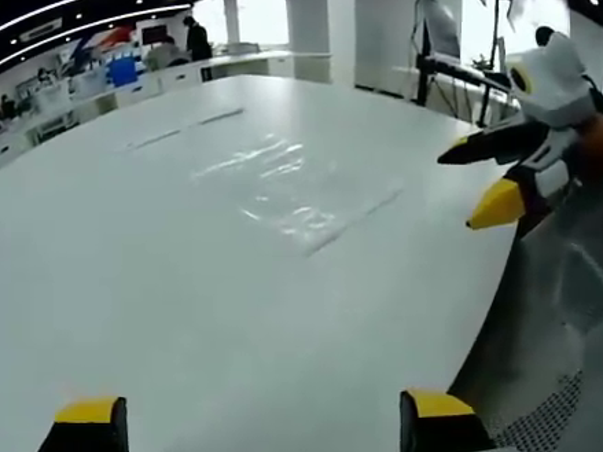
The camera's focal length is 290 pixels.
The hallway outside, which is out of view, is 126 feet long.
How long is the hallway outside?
126 feet
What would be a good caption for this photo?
A robot gripper faces a clear plastic bag on a white table, with another robot arm at the right.
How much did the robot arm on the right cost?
The photo can't show what the robot arm cost.
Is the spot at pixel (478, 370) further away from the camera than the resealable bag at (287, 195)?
No
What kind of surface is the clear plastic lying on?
A smooth white tabletop
